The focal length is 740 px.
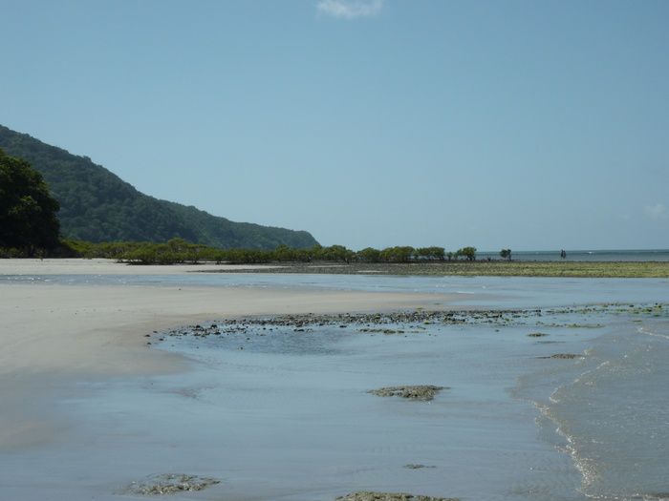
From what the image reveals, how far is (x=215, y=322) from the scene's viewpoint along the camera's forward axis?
23.0m

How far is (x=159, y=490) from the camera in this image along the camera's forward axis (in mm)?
6574

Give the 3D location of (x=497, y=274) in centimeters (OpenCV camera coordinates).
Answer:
(1387, 203, 6303)

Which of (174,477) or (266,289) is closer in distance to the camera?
(174,477)

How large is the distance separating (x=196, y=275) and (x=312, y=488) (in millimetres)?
53919

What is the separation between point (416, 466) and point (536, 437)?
193 centimetres

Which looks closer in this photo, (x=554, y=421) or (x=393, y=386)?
(x=554, y=421)

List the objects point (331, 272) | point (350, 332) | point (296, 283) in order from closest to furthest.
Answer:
point (350, 332) < point (296, 283) < point (331, 272)

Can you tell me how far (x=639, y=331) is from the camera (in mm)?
20016

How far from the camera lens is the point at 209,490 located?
21.7 ft

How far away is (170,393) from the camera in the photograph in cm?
1128

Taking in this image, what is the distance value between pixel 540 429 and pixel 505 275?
54.2m

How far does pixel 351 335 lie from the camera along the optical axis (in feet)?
64.5

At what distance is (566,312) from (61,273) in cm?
4280

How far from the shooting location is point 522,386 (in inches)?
471

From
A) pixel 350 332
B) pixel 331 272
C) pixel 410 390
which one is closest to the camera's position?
pixel 410 390

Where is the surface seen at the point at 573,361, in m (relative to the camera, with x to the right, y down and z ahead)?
(4.77, 2.21, 14.74)

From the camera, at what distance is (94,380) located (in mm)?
12250

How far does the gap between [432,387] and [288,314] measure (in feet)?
46.7

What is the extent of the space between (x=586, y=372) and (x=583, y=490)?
22.9 feet

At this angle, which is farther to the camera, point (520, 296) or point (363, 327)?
point (520, 296)

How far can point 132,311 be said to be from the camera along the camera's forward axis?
2475 centimetres

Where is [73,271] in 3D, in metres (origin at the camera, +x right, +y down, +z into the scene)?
(-21.64, 1.74, 61.28)
